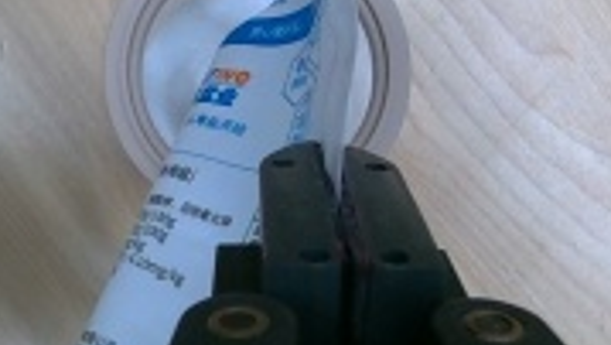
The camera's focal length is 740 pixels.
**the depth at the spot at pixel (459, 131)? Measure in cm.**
Around 29 centimeters.

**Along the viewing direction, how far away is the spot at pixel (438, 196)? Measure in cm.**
About 29 centimeters.

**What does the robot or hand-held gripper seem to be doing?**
It seems to be picking up or moving a white printed package by its clear edge.

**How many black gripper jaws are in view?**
There are two black gripper jaws.

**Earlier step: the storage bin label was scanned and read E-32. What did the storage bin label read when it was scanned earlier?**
E-32

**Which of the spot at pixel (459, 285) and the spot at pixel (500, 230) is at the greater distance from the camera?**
The spot at pixel (500, 230), it's more distant.

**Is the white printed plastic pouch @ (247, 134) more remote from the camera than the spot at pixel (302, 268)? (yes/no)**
Yes.

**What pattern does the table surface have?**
A light wood grain

